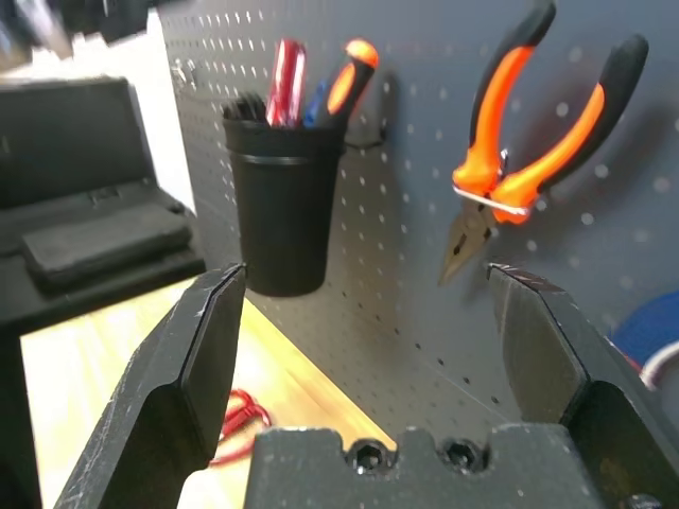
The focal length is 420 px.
The nearer to the camera, of the point at (522, 389) and the point at (58, 379), is the point at (522, 389).
Of the point at (639, 130) and the point at (307, 455), the lower depth value goes to the point at (307, 455).
The camera is separated from the point at (292, 410) by 18.2 inches.
Of the point at (587, 119) and the point at (627, 414), the camera is farther from the point at (587, 119).
The distance separating the point at (292, 410) and the point at (627, 414) is roughly 16.8 inches.
